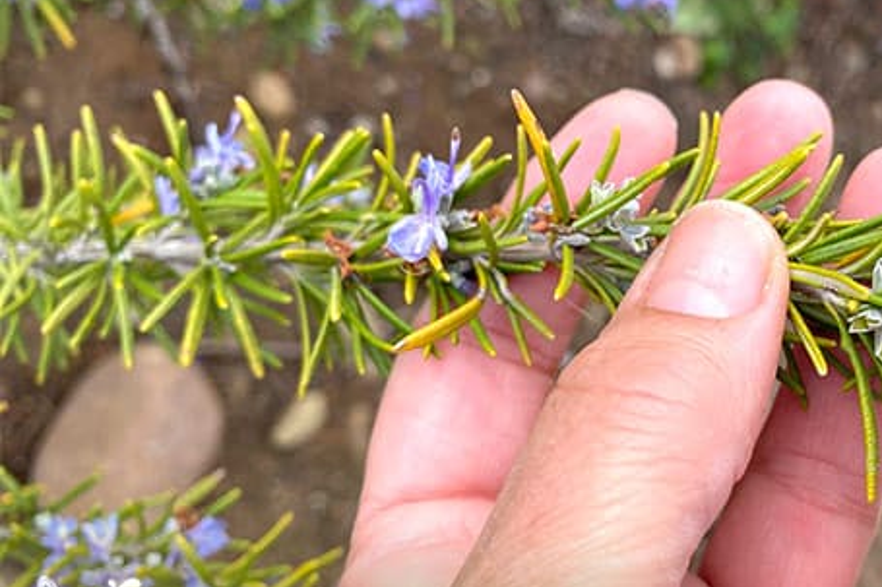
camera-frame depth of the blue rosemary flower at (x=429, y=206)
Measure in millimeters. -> 198
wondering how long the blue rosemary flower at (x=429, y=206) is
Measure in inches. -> 0.7
